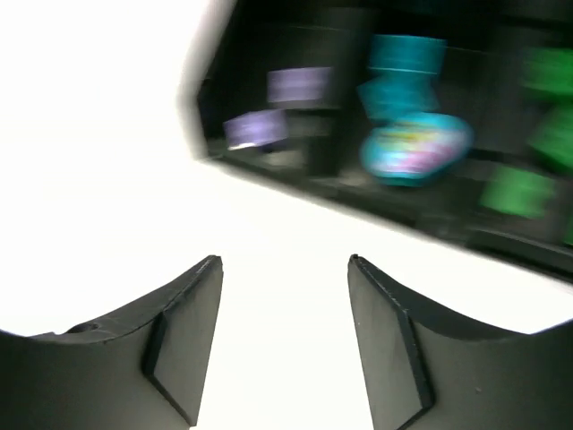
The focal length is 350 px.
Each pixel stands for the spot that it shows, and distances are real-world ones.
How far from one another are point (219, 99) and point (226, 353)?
243 mm

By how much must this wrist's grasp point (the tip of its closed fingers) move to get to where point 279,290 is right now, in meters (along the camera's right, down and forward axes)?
(-0.003, 0.052, 0.185)

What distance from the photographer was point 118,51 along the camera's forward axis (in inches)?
17.92

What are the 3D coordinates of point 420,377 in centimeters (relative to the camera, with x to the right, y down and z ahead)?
(2.6, 3.2, 6.7)

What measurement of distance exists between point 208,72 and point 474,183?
0.228 metres

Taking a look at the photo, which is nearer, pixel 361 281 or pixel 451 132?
pixel 361 281

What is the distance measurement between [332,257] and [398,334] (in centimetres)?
24.3

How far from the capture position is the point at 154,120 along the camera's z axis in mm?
417

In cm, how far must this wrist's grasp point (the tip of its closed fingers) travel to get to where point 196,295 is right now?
4.7

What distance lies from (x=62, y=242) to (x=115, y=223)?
8.6cm

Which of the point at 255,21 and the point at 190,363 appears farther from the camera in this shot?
the point at 255,21

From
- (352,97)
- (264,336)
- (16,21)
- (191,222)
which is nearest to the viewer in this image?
(352,97)

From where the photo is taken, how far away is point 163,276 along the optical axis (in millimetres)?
380

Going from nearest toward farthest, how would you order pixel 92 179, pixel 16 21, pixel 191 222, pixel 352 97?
pixel 352 97 → pixel 191 222 → pixel 92 179 → pixel 16 21

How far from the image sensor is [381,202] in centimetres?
27.5

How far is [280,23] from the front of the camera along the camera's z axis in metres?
0.363

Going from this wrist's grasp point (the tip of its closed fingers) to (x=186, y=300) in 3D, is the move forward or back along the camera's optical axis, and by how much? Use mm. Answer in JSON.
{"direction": "back", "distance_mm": 48}

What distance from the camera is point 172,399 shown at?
88mm

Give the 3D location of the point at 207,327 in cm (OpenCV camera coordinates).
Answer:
(-2.7, 4.1, 12.6)

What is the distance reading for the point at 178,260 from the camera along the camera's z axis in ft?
1.236

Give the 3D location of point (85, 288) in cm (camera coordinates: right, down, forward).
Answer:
(-23.5, 8.8, 41.5)

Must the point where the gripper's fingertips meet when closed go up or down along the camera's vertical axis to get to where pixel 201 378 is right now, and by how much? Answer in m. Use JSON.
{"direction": "down", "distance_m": 0.035}

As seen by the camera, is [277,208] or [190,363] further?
[277,208]

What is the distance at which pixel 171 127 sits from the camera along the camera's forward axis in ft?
1.335

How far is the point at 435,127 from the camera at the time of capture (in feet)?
0.901

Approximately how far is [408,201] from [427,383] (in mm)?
217

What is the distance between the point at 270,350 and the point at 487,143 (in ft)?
0.809
